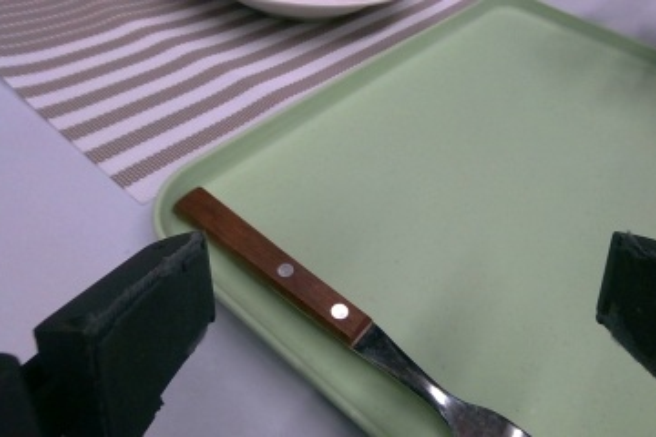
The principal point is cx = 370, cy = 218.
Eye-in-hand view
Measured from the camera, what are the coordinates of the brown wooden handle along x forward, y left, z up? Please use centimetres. (15.6, 2.9, -2.5)
